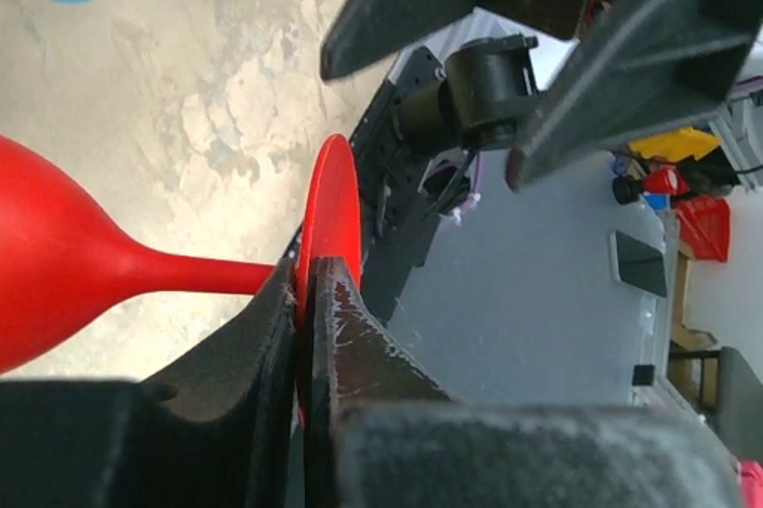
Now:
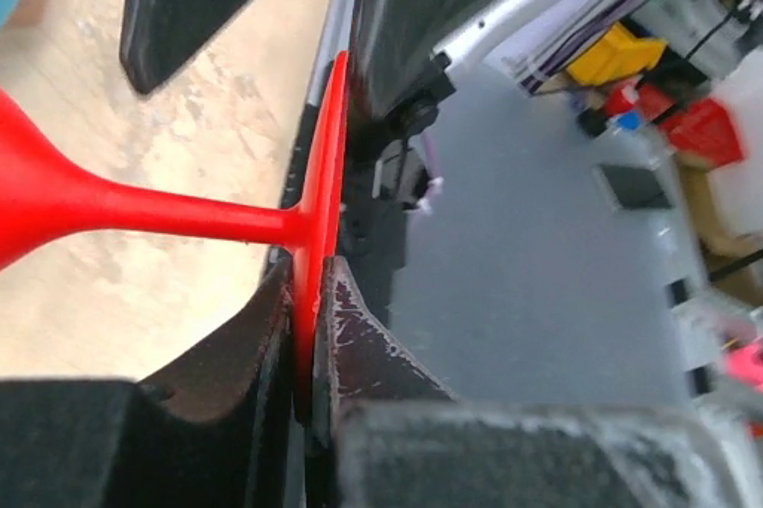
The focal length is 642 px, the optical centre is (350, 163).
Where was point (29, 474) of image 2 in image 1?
on the gripper
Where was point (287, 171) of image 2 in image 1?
[349, 138]
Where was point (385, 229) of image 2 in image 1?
[417, 226]
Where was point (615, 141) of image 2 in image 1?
[638, 214]
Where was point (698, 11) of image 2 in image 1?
[755, 117]
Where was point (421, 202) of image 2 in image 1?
[455, 211]
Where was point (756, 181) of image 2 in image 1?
[725, 285]
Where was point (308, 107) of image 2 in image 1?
[387, 83]
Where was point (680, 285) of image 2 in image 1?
[648, 370]
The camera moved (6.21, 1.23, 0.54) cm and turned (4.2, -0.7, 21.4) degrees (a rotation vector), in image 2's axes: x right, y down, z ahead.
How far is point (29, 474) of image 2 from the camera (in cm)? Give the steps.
Match in image 1: it moves with the camera, so can't triangulate
Depth ≈ 3.1 cm
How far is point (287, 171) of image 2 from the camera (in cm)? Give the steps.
Match in image 1: (349, 138)
Lens distortion: small
Without the rotation = (349, 138) rotated by (-4.2, 0.7, -21.4) degrees = (356, 185)
Parallax in x = 356 - 287 = 69 px
Pixels from centre = 356 - 350 = 6 px
Depth = (focal length × move right - pixels from centre × move ahead) / parallax = (642 × 6.21 - 6 × 0.54) / 69 = (3986.82 - 3.24) / 69 = 3983.58 / 69 = 57.7 cm
